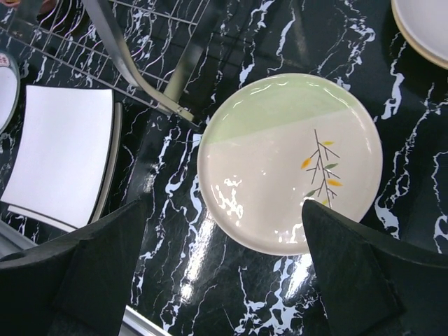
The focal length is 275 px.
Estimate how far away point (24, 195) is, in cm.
45.6
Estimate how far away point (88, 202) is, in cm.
40.0
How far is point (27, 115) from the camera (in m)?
0.48
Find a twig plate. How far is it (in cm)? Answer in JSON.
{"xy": [290, 160], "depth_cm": 31.7}
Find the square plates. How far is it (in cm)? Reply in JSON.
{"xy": [59, 154], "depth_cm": 43.7}
